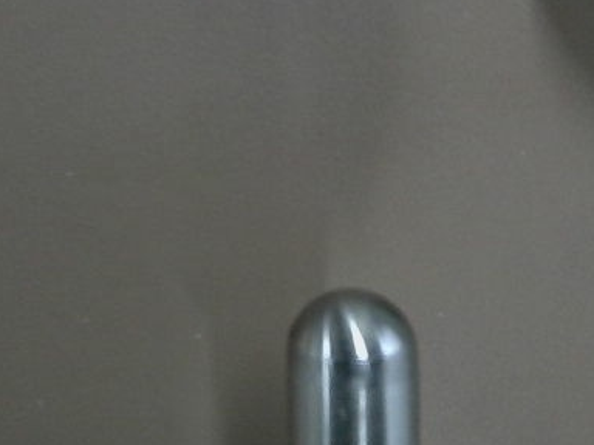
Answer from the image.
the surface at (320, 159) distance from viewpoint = 22.3 centimeters
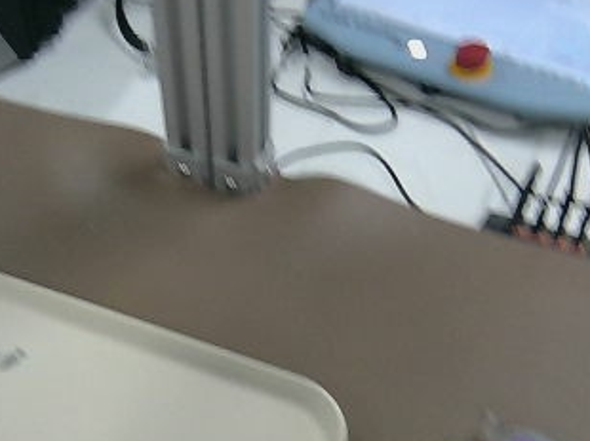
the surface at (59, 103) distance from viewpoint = 80.9 centimeters
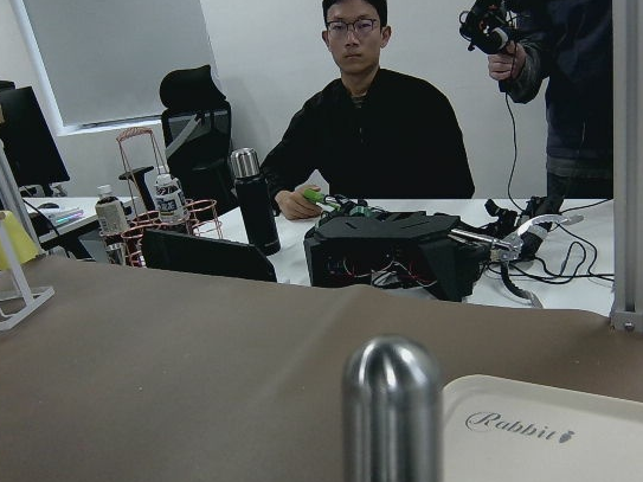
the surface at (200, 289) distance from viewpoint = 88.5 centimeters
